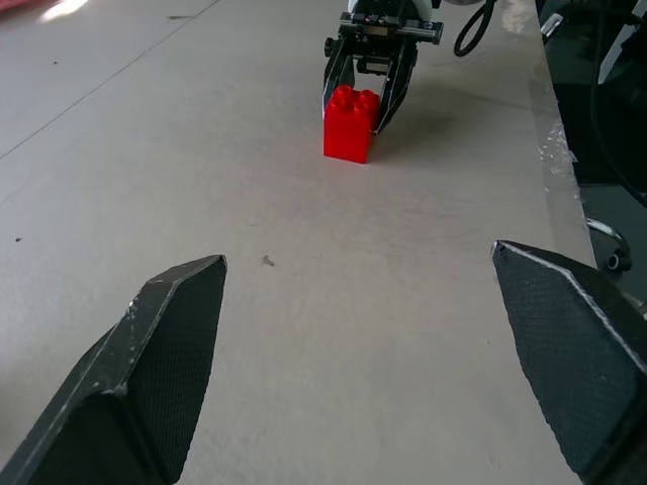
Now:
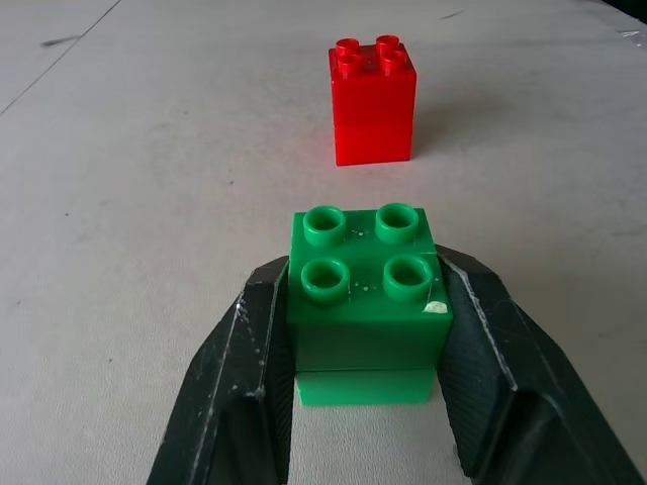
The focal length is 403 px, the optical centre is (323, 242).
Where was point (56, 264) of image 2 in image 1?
[140, 145]
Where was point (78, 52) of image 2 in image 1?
[188, 28]
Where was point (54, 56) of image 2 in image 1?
[173, 28]
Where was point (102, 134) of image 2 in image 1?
[182, 87]
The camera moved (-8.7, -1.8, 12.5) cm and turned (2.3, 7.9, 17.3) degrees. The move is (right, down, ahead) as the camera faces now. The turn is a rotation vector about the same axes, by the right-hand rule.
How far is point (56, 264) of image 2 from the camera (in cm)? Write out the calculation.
In image 1: (140, 145)
Lens distortion: small
Without the rotation = (140, 145) rotated by (-2.3, -7.9, -17.3) degrees = (50, 226)
Shift in y = 226 − 264 = -38 px
Pixels from centre = 226 − 242 = -16 px
Depth = (focal length × move down − pixels from centre × move ahead) / shift = (403 × (-1.8) − (-16) × 12.5) / (-38) = (-725.4 − (-200)) / (-38) = -525.4 / (-38) = 13.8 cm
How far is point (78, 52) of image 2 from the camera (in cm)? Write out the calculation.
In image 1: (188, 28)
Lens distortion: small
Without the rotation = (188, 28) rotated by (-2.3, -7.9, -17.3) degrees = (67, 95)
Shift in y = 95 − 52 = 43 px
Pixels from centre = 95 − 242 = -147 px
Depth = (focal length × move down − pixels from centre × move ahead) / shift = (403 × (-1.8) − (-147) × 12.5) / 43 = (-725.4 − (-1837.5)) / 43 = 1112.1 / 43 = 25.9 cm
